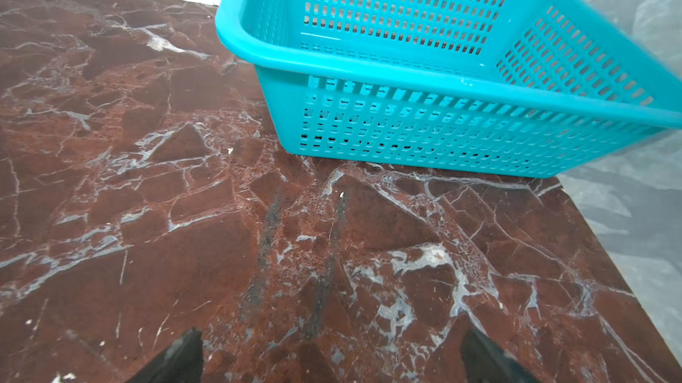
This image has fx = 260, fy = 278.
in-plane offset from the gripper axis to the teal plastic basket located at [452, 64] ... Right by 7.0 inches / up by 2.9 inches
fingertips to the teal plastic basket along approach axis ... 13.4 inches
